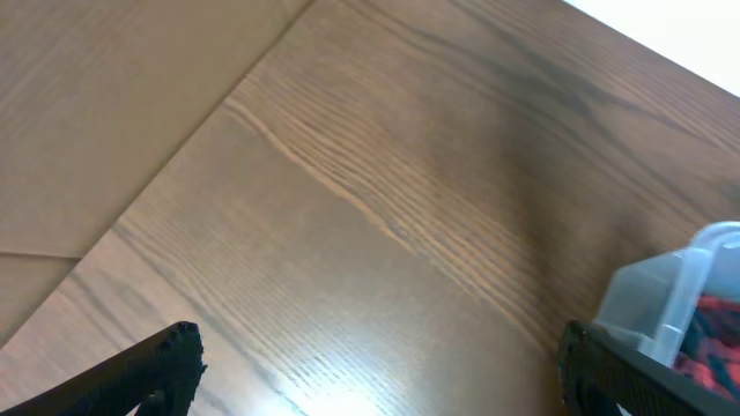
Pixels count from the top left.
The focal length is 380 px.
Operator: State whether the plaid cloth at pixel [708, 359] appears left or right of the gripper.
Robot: right
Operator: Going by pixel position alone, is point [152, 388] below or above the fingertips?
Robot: below
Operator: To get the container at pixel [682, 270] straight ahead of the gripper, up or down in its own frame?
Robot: down
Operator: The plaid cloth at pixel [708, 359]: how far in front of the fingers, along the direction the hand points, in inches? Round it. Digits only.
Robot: 4
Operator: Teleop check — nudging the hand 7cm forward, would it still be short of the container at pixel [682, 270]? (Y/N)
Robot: Y
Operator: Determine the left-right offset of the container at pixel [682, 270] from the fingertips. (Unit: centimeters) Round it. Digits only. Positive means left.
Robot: -21
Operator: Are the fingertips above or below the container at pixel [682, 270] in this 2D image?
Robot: below
